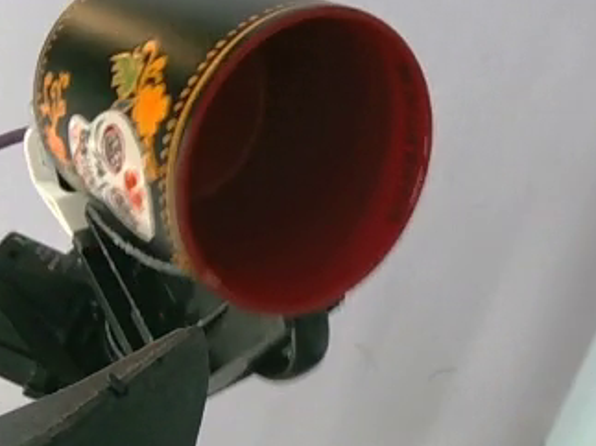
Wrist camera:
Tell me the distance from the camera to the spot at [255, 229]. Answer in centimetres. In camera coordinates, the spot at [255, 229] has a depth of 27.8 cm.
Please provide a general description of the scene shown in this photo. A dark cylindrical container with painted floral decoration is tilted so that its open end is visible. Black gripper parts appear beside and below it, at the left of the view. The background is a plain, pale surface.
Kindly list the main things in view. A decorated cup-like container, black gripper parts, a pale surface
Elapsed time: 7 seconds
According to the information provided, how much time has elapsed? The elapsed time is 7 seconds.
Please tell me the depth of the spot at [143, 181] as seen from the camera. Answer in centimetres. In camera coordinates, the spot at [143, 181] has a depth of 22.6 cm.
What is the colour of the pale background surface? Light grey or off-white
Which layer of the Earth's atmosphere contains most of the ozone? Most of the ozone is found in the stratosphere.
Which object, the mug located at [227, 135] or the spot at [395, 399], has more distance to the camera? In this photo, of the mug located at [227, 135] and the spot at [395, 399], the more distant one is the spot at [395, 399].
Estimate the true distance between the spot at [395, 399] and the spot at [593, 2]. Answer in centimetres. As the crow flies, the spot at [395, 399] to the spot at [593, 2] is 47.9 cm.
